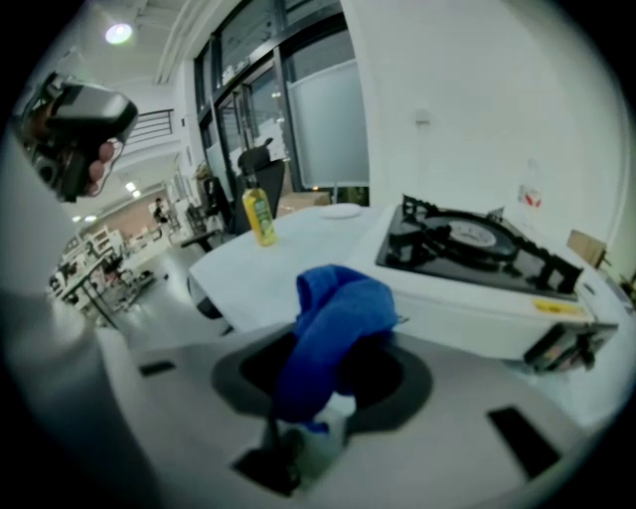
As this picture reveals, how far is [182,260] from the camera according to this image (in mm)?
2142

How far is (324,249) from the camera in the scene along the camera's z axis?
1.075 feet

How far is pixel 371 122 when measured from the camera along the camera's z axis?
2.688ft

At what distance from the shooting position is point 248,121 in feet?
5.492

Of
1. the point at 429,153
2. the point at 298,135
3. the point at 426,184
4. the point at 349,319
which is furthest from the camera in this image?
the point at 298,135

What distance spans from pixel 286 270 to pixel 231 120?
3.063 metres

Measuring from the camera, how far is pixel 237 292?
233 mm

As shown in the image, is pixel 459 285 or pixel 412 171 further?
pixel 412 171

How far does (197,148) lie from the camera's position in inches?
96.70

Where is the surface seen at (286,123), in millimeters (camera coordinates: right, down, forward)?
(-397, -1412, 1373)

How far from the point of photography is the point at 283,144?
1607mm

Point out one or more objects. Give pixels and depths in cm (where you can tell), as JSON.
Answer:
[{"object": "cloth", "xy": [333, 316]}, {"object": "yellow bottle", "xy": [259, 215], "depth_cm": 34.4}, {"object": "portable stove", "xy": [475, 261]}, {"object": "small white plate", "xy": [338, 211], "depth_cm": 55.1}, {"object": "table", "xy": [261, 270], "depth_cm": 28.3}]

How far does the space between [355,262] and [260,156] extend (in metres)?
0.894

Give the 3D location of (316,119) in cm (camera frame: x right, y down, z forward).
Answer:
(-5.8, -137.7, 130.0)

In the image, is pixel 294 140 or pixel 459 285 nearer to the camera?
pixel 459 285

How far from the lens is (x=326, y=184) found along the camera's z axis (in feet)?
5.392

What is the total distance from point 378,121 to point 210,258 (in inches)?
47.46

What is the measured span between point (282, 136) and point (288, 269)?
1.901 m
